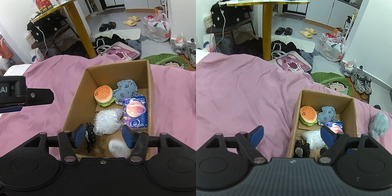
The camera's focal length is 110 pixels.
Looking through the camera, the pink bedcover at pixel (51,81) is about 44.5 cm away.
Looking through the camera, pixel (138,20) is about 141.2 cm away.
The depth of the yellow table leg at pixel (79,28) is 78.5 cm.
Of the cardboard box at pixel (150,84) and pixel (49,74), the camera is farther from pixel (49,74).
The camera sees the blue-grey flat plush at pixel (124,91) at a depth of 26.6 cm.
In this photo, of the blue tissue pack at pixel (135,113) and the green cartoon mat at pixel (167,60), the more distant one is the green cartoon mat.
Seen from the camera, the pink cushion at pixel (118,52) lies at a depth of 96.5 cm.
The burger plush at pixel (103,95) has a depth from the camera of 28.5 cm.
